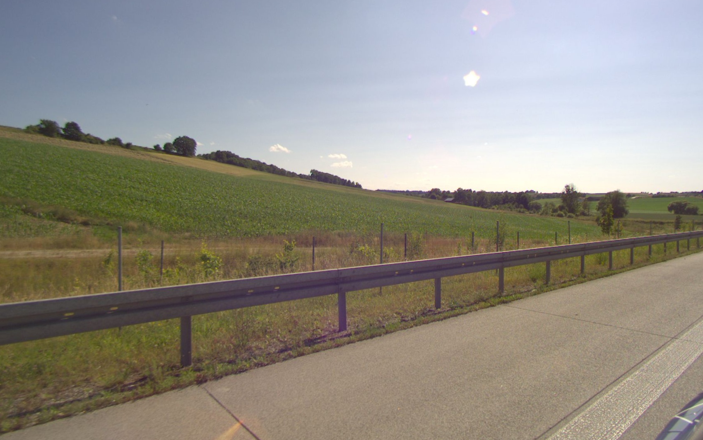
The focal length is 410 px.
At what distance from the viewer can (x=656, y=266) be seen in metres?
11.5

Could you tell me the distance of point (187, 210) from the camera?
40.9 metres

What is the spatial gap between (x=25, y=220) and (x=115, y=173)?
132 ft

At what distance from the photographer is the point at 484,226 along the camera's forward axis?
255 ft

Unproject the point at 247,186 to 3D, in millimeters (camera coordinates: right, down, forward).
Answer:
(-19424, -6061, 77180)

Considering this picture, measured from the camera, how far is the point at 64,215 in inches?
1200

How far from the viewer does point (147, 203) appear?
42.5 m

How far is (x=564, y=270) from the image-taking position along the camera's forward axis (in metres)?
11.1

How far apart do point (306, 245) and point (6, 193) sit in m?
25.2

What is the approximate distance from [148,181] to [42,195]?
22099mm

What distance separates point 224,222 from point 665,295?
32.5 m

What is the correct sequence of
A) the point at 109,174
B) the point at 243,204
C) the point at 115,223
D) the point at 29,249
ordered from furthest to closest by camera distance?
the point at 109,174 → the point at 243,204 → the point at 115,223 → the point at 29,249

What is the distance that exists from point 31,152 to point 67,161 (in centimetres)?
945

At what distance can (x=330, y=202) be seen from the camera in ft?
239

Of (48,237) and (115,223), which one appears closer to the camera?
(48,237)

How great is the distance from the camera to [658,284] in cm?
862

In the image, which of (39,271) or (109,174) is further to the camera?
(109,174)

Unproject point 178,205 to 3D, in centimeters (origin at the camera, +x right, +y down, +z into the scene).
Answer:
(-1778, -142, 4253)

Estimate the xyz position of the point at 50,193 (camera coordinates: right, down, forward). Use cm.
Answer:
(-2795, -236, 3856)

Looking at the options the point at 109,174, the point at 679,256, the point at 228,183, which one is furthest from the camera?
the point at 228,183

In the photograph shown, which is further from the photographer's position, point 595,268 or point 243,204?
point 243,204

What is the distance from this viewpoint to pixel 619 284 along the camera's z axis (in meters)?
8.69

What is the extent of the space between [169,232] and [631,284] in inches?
1167
